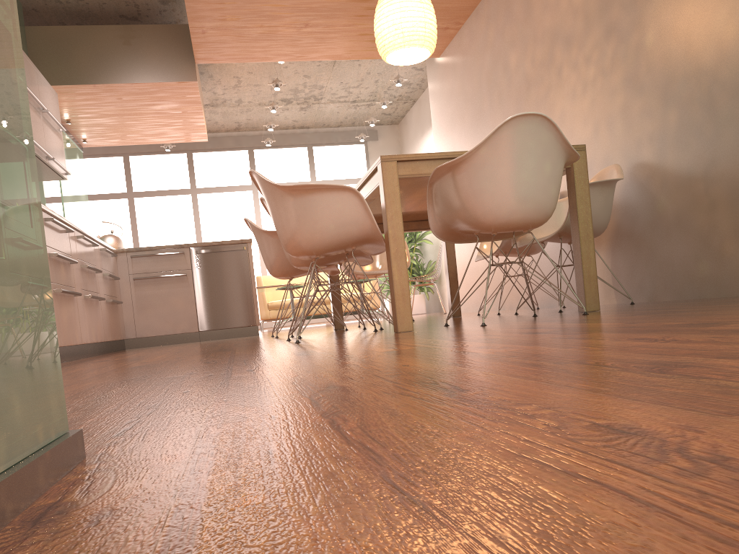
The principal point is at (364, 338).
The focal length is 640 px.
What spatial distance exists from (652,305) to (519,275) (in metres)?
1.58

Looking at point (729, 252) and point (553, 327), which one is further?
point (729, 252)

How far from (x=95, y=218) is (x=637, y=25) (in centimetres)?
903

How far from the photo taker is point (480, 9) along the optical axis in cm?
575

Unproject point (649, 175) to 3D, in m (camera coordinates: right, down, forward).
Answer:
(1.66, -0.95, 3.72)

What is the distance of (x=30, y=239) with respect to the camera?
0.52m

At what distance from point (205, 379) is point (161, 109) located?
667 centimetres

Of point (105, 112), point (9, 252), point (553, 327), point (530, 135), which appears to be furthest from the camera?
point (105, 112)

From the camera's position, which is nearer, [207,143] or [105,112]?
[105,112]

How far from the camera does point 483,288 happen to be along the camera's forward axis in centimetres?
642

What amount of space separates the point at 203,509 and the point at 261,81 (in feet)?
30.1

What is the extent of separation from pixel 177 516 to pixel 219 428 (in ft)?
1.03

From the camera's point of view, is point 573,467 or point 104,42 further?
point 104,42

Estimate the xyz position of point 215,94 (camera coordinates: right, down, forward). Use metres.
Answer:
(-2.11, -3.46, 9.02)

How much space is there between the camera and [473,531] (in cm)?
29

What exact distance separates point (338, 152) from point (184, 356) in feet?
29.9

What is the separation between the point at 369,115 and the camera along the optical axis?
1066 centimetres

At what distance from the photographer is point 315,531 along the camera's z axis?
316 millimetres

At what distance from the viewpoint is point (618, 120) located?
395 cm

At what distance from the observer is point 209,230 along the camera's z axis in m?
10.8

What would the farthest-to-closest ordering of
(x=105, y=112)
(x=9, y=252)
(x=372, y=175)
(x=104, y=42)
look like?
1. (x=105, y=112)
2. (x=104, y=42)
3. (x=372, y=175)
4. (x=9, y=252)

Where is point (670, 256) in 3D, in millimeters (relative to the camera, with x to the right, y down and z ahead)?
(1737, -468, 3616)

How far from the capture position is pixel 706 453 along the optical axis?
39 centimetres
